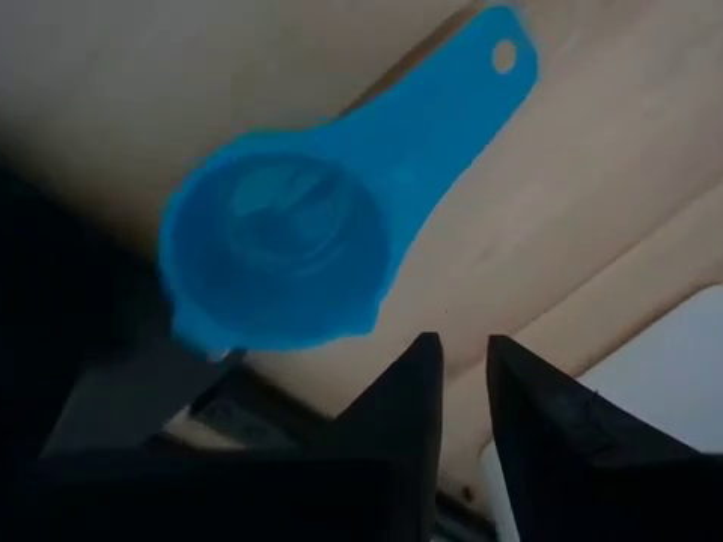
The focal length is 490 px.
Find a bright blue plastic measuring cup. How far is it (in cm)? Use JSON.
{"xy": [294, 219], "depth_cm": 17.9}
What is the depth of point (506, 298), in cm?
23.7
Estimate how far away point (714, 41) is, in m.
0.194
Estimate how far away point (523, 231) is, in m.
0.219
